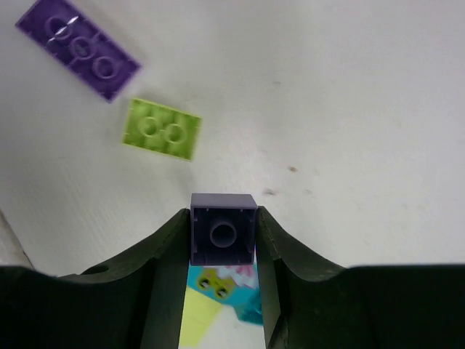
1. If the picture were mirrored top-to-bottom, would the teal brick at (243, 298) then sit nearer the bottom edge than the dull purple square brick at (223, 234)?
no
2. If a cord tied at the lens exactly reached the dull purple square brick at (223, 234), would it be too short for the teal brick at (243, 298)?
yes
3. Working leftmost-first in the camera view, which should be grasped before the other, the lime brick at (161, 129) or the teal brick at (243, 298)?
the lime brick
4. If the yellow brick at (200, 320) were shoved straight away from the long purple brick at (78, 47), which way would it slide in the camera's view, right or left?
right
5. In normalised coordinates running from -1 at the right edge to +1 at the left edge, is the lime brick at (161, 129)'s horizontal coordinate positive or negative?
positive
